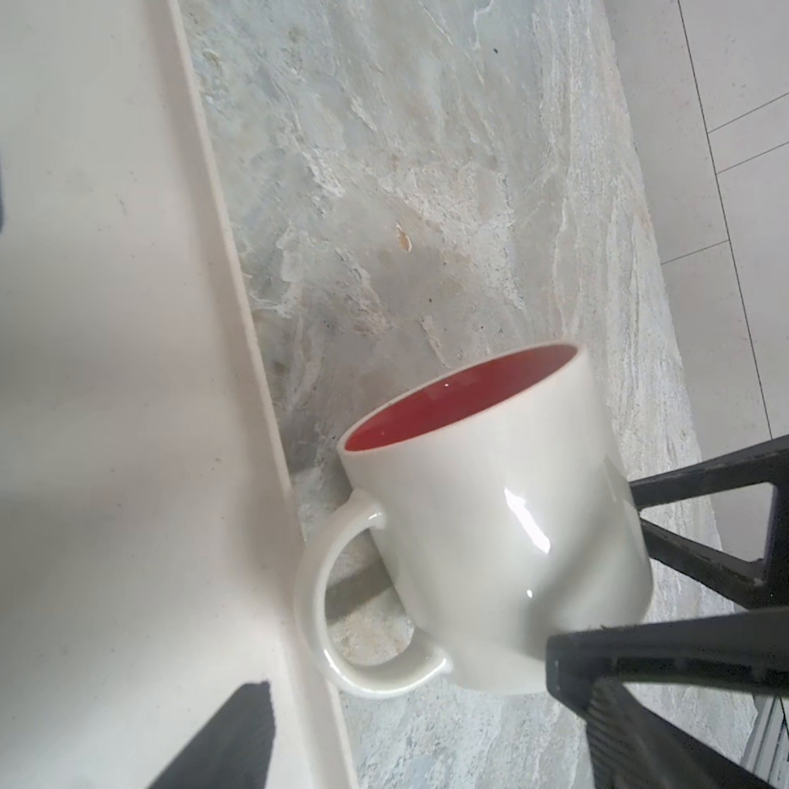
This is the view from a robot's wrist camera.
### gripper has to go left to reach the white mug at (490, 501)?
no

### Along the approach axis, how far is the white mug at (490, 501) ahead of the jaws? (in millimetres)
The axial distance from the jaws to the white mug at (490, 501) is 48 millimetres.

